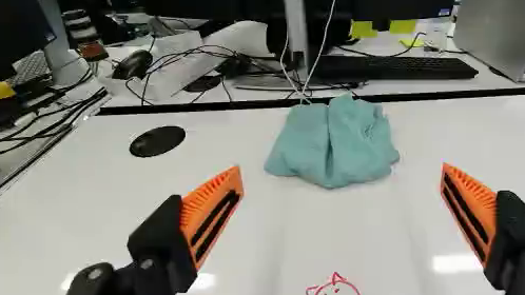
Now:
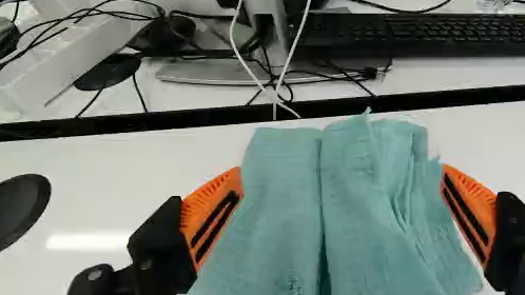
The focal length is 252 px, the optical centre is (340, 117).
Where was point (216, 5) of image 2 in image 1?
[266, 51]
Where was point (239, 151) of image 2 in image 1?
[284, 117]
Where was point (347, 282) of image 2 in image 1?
[340, 149]
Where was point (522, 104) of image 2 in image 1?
[440, 100]
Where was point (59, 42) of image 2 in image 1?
[176, 66]
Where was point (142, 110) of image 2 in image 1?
[229, 100]
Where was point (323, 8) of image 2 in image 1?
[328, 53]
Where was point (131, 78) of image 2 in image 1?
[220, 85]
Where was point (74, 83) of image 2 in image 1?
[184, 88]
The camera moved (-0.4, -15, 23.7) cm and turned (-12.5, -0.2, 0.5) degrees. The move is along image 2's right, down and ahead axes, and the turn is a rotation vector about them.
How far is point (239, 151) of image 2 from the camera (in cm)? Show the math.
In image 1: (284, 117)
Lens distortion: small
Corrected for the turn = (284, 117) rotated by (12.5, 0.2, -0.5) degrees = (283, 62)
Parallax in y = 62 − 151 = -89 px
Pixels from centre = 62 − 117 = -55 px
Depth = (focal length × move down − pixels from centre × move ahead) ÷ parallax = (252 × (-15) − (-55) × 23.7) ÷ (-89) = (-3780 − (-1303.5)) ÷ (-89) = -2476.5 ÷ (-89) = 27.8 cm
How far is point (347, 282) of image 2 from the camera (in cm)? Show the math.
In image 1: (340, 149)
Lens distortion: small
Corrected for the turn = (340, 149) rotated by (12.5, 0.2, -0.5) degrees = (341, 94)
Parallax in y = 94 − 282 = -188 px
Pixels from centre = 94 − 117 = -23 px
Depth = (focal length × move down − pixels from centre × move ahead) ÷ parallax = (252 × (-15) − (-23) × 23.7) ÷ (-188) = (-3780 − (-545.1)) ÷ (-188) = -3234.9 ÷ (-188) = 17.2 cm
